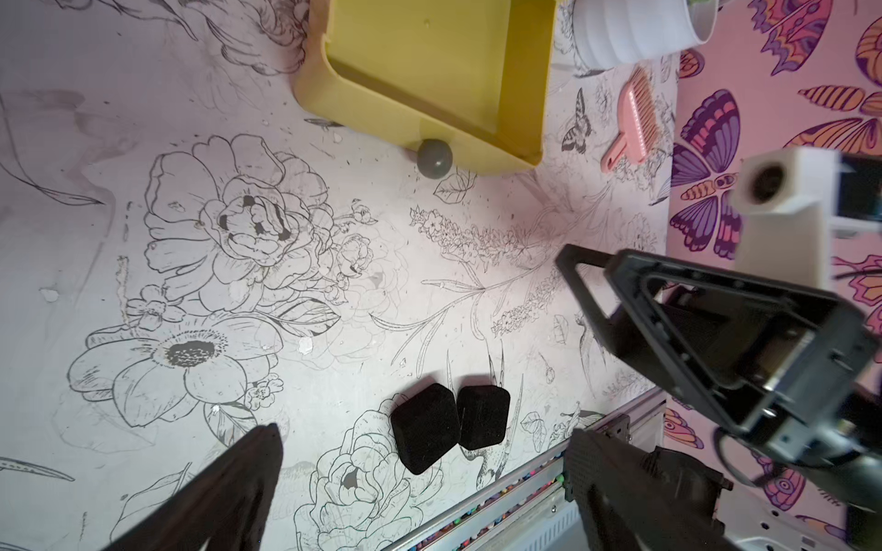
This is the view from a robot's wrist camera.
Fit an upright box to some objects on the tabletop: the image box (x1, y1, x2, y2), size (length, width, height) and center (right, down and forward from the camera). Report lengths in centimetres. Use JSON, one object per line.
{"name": "black block", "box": [390, 383, 460, 475], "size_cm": [5.7, 5.2, 2.5], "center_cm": [-1.7, 12.3, 27.6]}

